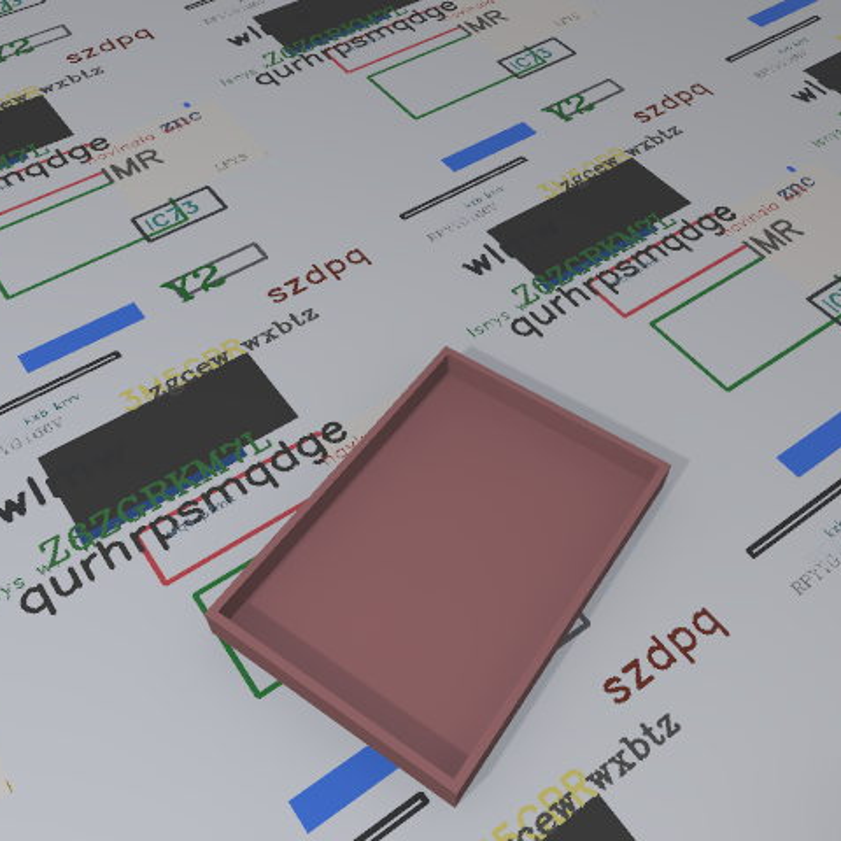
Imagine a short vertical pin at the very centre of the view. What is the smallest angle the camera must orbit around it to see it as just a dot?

36 degrees

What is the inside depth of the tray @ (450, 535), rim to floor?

0.9 centimeters

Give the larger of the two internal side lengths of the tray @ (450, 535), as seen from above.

10.7 centimeters

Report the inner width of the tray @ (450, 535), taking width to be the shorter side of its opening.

7.4 centimeters

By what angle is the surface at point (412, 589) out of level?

0 degrees

